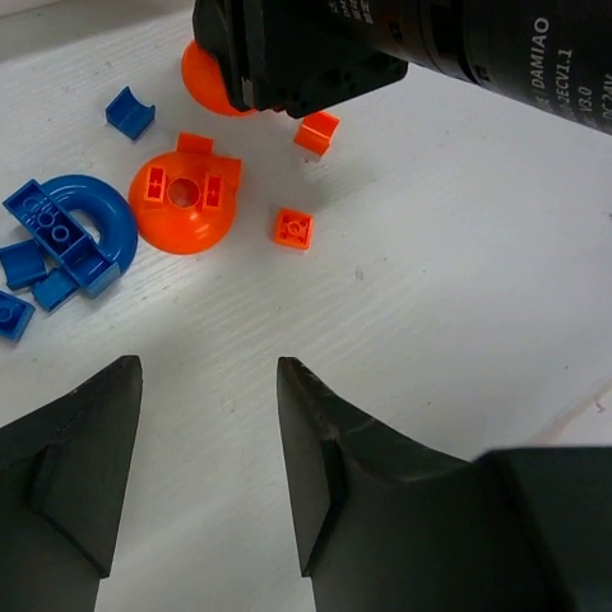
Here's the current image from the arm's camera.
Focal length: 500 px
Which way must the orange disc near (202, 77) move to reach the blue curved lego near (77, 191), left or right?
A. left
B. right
A. left
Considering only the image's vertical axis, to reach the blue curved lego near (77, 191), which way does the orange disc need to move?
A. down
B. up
A. down
